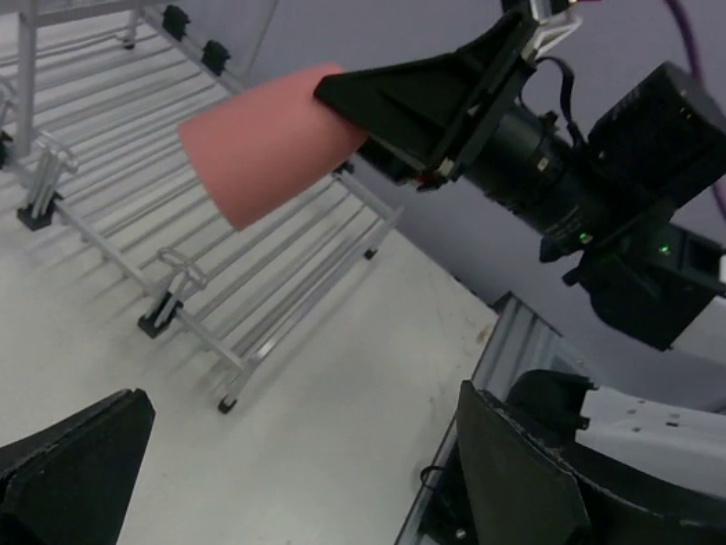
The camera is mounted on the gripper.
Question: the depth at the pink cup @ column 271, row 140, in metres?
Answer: It's roughly 0.321 metres from the lens.

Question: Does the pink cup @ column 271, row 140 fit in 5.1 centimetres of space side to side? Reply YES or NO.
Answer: NO

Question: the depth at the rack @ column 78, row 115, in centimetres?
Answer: Maybe 59.1 centimetres.

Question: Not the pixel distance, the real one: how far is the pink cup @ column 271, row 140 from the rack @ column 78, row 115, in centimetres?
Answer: approx 38.4 centimetres

